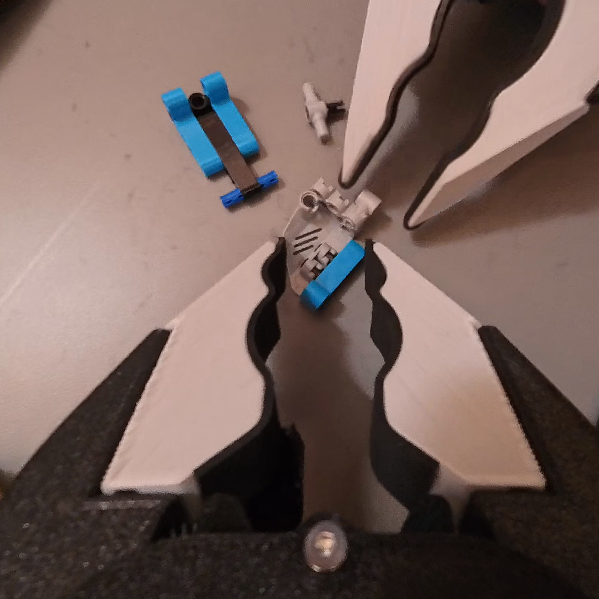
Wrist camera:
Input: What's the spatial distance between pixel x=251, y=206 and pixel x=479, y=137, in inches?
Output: 3.4
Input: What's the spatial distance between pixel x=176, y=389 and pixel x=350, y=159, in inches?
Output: 3.8
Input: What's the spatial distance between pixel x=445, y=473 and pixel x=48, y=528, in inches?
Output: 2.3
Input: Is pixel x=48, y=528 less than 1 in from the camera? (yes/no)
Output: No
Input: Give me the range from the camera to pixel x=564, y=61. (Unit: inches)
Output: 4.1
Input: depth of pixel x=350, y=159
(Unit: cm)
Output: 13.8
